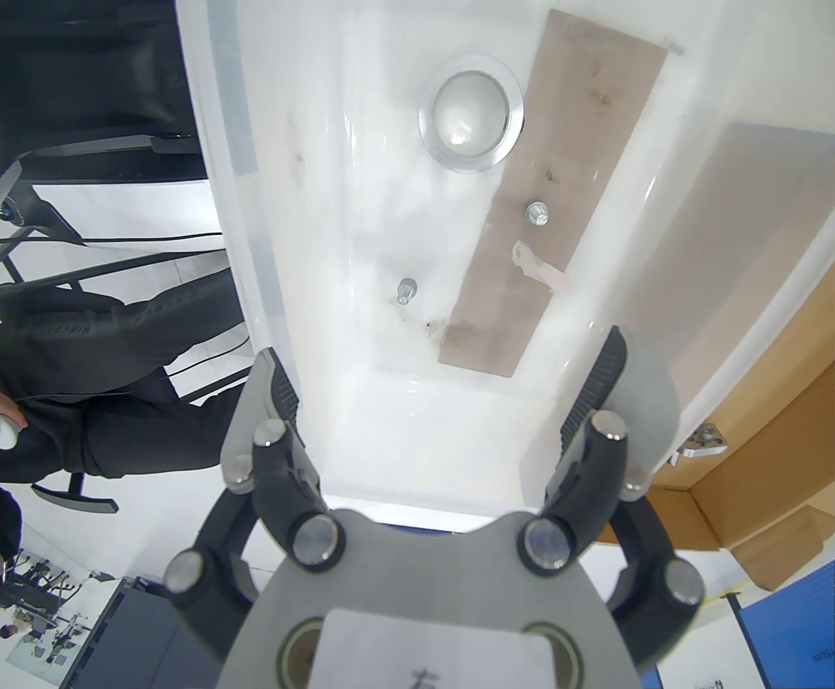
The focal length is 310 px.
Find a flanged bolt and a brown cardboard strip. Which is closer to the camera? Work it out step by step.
Flanged bolt: at (536, 211), depth: about 17.8 cm
Brown cardboard strip: at (588, 119), depth: about 15.7 cm
Comparison: 15.7 < 17.8
Answer: brown cardboard strip
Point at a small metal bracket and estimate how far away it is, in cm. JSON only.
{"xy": [702, 439], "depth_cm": 26.6}
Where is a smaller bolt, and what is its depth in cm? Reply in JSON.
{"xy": [405, 287], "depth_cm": 21.6}
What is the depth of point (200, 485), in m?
1.88
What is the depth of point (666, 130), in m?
0.16
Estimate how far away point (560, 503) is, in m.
0.07
